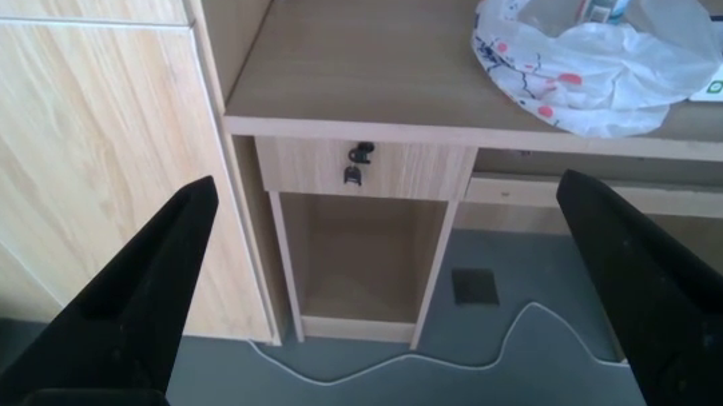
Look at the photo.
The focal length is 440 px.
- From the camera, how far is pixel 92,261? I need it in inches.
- 30.8in
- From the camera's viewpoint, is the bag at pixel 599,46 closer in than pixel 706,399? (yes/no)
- no
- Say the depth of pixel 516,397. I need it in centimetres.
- 99.8cm
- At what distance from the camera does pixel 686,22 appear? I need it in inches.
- 22.3in
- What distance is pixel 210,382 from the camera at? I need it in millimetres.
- 986mm
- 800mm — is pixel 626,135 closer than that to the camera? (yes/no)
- yes
